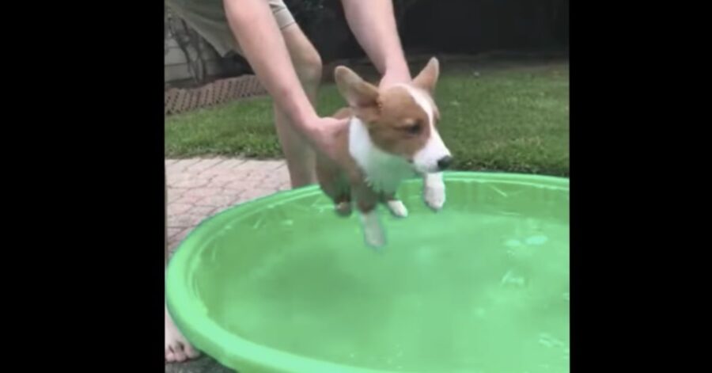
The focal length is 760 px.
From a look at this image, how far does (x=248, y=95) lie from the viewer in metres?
1.76

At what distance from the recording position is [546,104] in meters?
1.80

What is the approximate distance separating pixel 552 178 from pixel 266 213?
2.30 ft

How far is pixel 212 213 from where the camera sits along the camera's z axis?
240 cm

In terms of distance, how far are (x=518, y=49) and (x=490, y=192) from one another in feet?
1.53

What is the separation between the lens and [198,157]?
250cm

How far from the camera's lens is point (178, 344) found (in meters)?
1.58

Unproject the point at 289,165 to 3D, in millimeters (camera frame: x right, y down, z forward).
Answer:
(-158, -49, 1814)

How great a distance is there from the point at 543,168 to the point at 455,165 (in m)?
0.65

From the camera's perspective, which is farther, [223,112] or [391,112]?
[223,112]

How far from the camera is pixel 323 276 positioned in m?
1.59

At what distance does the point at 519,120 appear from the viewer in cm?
202

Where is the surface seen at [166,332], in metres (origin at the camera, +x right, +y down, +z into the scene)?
(-0.40, 0.30, 1.58)

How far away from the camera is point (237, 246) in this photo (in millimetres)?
1658

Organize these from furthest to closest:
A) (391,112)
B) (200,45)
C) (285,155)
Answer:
(200,45) > (285,155) > (391,112)

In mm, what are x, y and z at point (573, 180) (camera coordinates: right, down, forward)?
(353, -10, 1231)

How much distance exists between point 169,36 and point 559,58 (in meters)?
1.25

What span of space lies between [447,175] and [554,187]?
0.26 meters

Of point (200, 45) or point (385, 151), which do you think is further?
point (200, 45)

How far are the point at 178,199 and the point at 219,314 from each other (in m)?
1.21

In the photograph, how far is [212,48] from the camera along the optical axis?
1.96 m

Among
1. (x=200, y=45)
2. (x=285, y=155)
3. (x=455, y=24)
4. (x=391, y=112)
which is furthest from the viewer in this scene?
(x=200, y=45)
